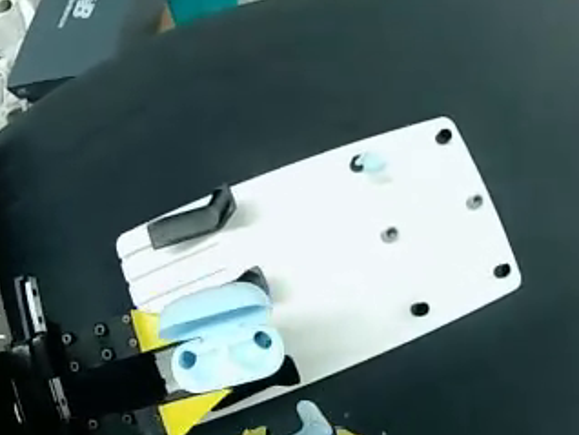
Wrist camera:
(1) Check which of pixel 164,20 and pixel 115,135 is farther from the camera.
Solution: pixel 164,20
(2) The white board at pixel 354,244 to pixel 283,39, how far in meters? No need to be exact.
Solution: 0.21 m
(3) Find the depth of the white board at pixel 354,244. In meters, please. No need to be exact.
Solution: 0.28 m
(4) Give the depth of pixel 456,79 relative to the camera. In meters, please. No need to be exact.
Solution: 0.33 m
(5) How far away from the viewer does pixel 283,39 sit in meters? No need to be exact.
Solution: 0.34 m
